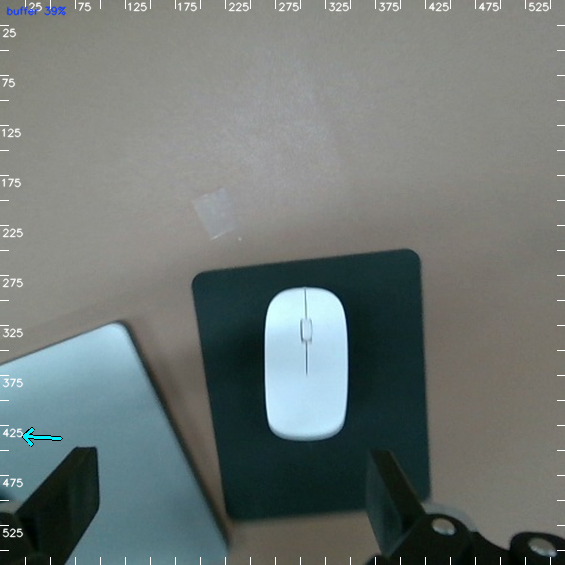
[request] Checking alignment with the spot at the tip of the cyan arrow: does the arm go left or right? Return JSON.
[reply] {"estimate": "left"}
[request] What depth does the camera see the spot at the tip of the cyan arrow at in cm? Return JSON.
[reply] {"estimate_cm": 33.9}
